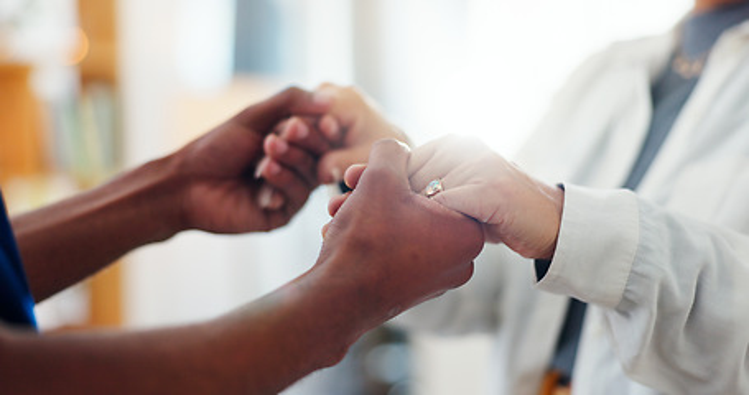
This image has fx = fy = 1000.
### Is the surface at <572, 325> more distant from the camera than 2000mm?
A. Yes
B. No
B

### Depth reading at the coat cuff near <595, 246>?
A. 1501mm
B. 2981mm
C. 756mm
C

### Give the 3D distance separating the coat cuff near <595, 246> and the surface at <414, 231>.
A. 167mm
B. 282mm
A

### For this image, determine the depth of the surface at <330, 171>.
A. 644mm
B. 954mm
B

